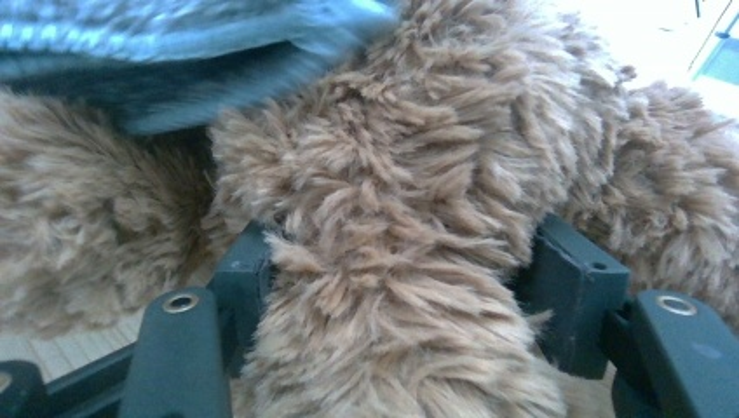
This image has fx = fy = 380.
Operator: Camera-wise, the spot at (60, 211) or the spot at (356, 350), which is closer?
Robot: the spot at (356, 350)
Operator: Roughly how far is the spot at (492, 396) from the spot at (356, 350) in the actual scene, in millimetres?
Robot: 26 mm
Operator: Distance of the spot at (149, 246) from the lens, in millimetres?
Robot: 106 mm
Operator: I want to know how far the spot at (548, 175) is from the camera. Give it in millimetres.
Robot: 80 mm
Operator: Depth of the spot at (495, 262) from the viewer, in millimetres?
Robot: 77 mm
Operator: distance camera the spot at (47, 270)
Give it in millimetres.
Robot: 92 mm
